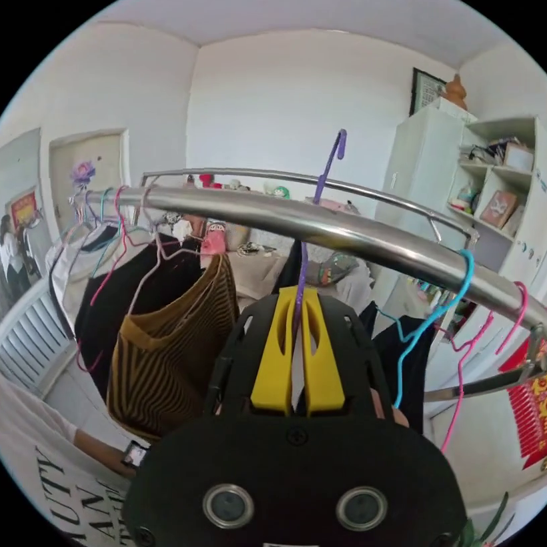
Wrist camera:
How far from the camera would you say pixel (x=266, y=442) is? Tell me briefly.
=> About 3.8cm from the camera.
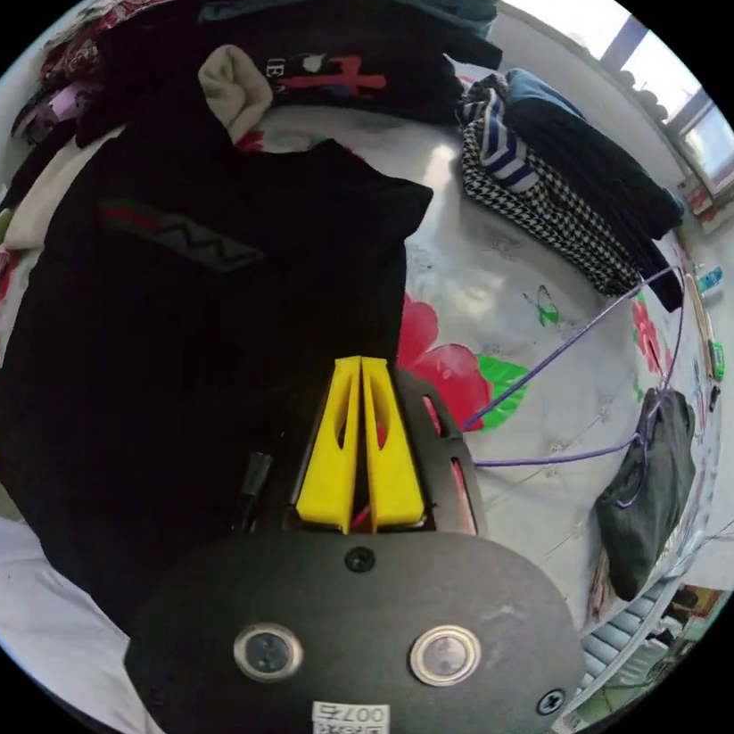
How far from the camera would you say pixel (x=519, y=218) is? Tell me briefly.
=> About 24.5cm from the camera.
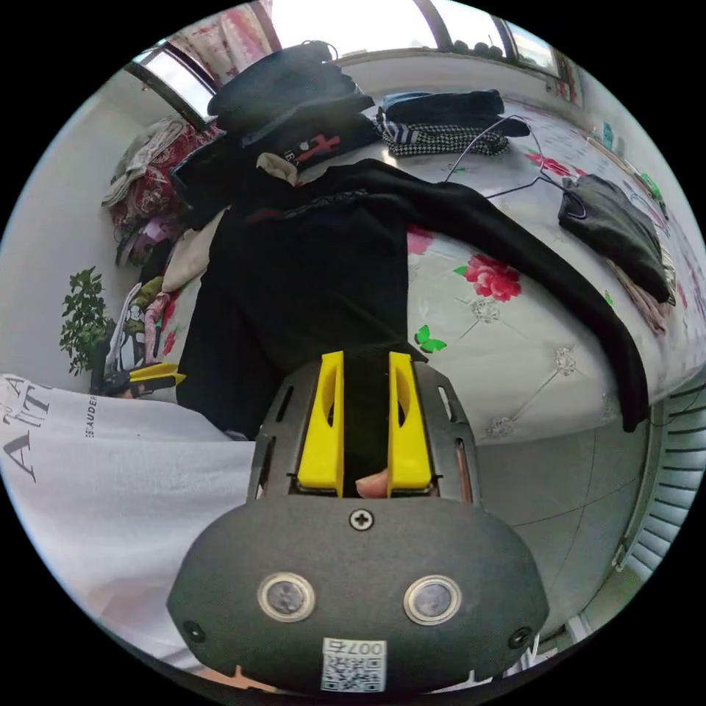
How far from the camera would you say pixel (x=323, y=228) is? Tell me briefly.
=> About 34.6cm from the camera.
